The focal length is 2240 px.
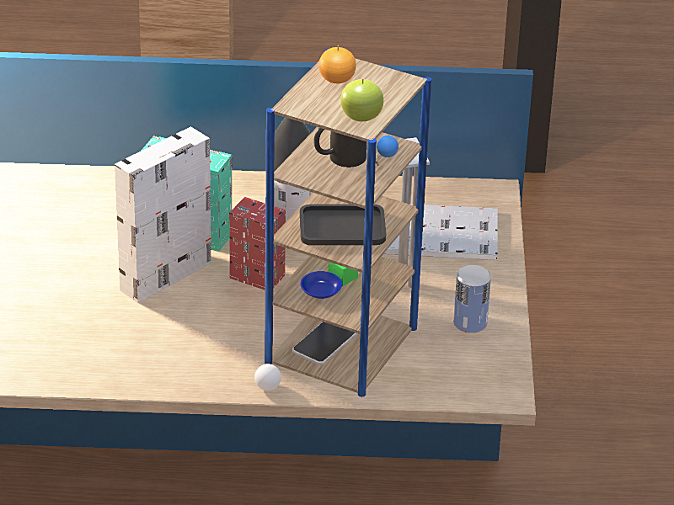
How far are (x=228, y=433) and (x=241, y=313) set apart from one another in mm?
895

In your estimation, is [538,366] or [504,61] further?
[504,61]

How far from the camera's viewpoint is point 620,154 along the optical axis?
629.8 centimetres

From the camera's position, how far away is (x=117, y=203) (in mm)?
4303

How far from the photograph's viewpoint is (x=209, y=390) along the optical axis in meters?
4.197

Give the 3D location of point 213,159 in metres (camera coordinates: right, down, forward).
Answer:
(-0.245, -0.185, 4.459)

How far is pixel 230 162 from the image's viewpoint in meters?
4.478

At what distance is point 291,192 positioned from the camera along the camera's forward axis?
4480 mm

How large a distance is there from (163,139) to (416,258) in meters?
0.614

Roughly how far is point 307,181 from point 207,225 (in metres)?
0.499

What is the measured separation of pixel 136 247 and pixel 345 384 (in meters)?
0.491

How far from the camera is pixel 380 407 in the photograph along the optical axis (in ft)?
13.674

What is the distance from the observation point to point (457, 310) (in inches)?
170.61

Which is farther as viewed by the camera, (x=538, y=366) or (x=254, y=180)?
(x=538, y=366)

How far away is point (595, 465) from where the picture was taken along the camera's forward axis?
5250 mm

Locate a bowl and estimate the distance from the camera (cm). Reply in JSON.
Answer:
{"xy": [321, 284], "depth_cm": 421.5}

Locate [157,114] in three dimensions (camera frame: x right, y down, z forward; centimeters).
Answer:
(-37.5, -28.8, 469.8)

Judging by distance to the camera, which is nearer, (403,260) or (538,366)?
(403,260)
